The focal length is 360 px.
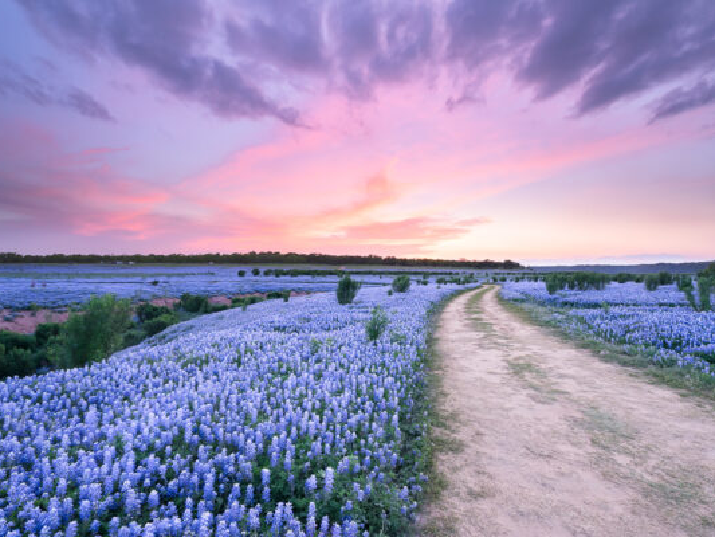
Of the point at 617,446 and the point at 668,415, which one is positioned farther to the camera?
the point at 668,415

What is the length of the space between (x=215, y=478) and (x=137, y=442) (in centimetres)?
118

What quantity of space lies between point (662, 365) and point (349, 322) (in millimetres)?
11599

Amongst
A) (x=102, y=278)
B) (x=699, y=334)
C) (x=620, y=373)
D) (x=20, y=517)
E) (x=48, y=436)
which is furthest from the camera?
(x=102, y=278)

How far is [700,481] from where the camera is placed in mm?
4647

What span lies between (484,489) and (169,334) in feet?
70.4

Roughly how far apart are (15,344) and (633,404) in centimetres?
2621

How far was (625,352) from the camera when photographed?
12.0m

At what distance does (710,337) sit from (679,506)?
11.5 m

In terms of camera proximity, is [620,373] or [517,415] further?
[620,373]

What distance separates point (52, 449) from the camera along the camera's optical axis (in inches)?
184

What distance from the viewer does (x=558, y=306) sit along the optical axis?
27.5m

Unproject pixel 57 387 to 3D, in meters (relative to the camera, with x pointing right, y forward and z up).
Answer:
(-5.50, 6.88, -2.19)

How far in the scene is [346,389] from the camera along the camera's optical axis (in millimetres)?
6716

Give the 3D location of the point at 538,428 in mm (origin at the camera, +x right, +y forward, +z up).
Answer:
(3285, 6345, -2910)

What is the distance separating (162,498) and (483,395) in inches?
259

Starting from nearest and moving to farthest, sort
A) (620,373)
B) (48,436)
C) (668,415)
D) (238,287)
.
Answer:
(48,436) < (668,415) < (620,373) < (238,287)

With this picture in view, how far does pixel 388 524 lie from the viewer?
3916 mm

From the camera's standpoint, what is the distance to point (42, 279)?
6870 centimetres

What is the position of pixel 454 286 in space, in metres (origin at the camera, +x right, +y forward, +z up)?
(15.73, 57.42, -3.04)

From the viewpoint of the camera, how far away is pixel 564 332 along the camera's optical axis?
16.1 metres

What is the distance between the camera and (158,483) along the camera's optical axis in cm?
398

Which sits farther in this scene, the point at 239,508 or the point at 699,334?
the point at 699,334
